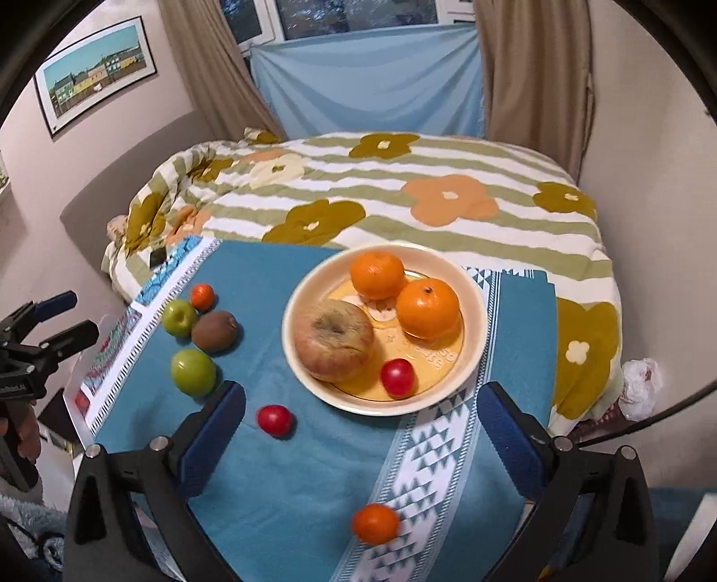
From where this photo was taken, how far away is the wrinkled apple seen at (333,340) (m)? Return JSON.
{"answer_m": 0.21}
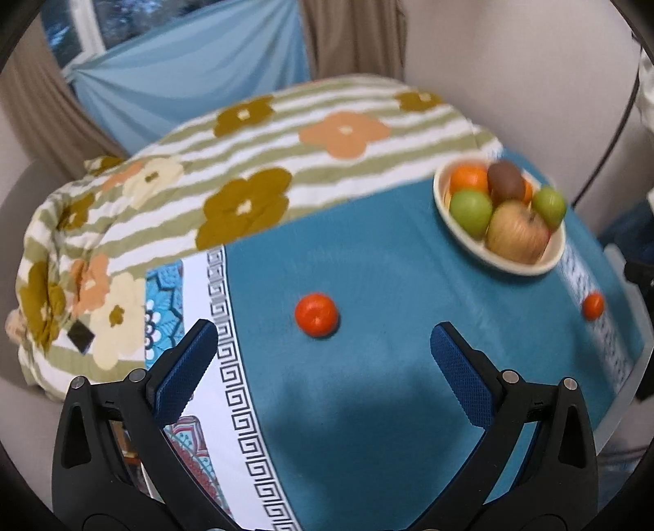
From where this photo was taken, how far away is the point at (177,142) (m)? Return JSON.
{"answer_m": 0.85}
